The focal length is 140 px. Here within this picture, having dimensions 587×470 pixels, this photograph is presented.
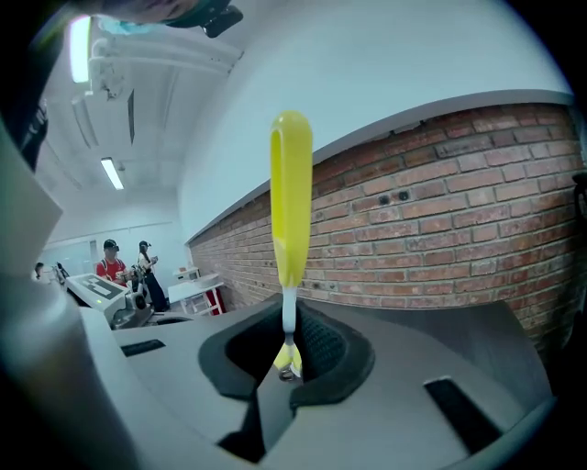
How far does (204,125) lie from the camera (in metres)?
1.23

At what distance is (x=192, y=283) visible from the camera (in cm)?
123.4

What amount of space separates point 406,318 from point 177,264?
422.6 centimetres

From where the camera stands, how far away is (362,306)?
554mm

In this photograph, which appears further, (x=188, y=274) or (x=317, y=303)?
(x=188, y=274)

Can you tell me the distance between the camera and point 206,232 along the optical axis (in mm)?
1795

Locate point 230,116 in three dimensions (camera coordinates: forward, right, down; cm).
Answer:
(80.8, -49.1, -88.4)

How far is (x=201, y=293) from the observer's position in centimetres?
114.1

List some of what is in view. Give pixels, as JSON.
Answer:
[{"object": "yellow handle", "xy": [291, 194]}]

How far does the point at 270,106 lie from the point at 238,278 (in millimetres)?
1410

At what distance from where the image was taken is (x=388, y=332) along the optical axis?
0.36m

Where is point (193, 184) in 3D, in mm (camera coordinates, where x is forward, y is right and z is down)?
(1610, -1405, -675)

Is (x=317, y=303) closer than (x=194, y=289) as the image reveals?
Yes

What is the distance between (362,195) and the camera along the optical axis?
1.659 feet

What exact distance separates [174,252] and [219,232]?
266.3 cm

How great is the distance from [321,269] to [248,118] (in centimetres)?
96.7

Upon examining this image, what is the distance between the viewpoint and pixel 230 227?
1.25 meters

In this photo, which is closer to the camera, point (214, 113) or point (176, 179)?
point (214, 113)
